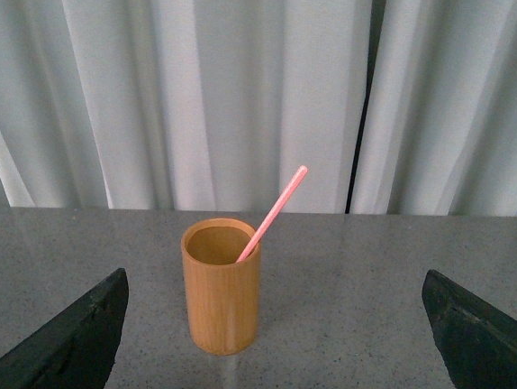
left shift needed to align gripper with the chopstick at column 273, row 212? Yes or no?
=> no
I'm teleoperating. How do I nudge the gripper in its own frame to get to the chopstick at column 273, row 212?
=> Shift 2.2 cm right, 10.9 cm down and 20.8 cm forward.
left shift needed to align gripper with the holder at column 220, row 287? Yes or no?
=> yes
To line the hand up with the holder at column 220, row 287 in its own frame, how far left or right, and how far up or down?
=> The in-plane displacement from the gripper axis to the holder at column 220, row 287 amounts to 2.7 cm left and 17.1 cm down.
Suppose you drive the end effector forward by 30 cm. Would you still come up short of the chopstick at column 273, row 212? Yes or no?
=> no
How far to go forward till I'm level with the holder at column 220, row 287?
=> 17.4 cm ahead.
